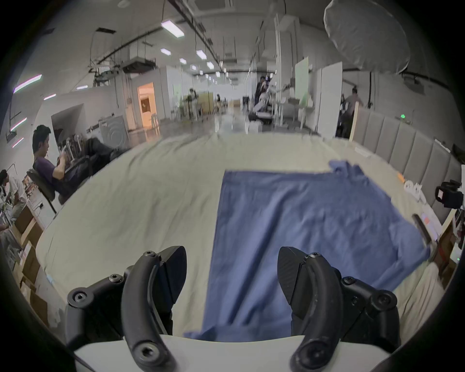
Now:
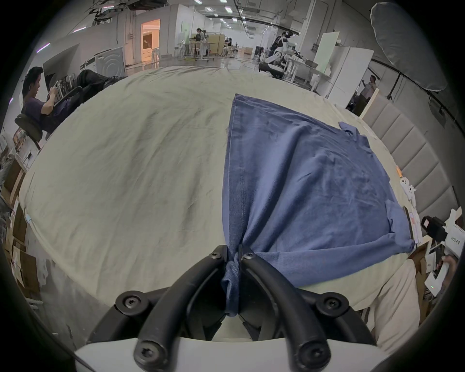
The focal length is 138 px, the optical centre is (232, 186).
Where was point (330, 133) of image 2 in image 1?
[319, 182]
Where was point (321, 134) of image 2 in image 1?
[309, 189]
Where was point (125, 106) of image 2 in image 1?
[131, 190]
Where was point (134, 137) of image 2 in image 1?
[142, 229]
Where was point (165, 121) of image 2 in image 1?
[166, 212]
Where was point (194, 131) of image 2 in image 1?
[191, 222]
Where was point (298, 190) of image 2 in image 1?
hidden
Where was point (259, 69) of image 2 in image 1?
[250, 119]
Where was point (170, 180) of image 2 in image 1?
hidden
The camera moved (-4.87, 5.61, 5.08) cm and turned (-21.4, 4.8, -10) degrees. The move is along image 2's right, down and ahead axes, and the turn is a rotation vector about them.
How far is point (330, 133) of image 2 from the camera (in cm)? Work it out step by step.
Match in image 1: (319, 182)
Lens distortion: too large to triangulate
Depth: about 36.7 cm
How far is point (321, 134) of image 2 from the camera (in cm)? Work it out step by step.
Match in image 1: (309, 189)
Lens distortion: too large to triangulate
Depth: about 33.2 cm
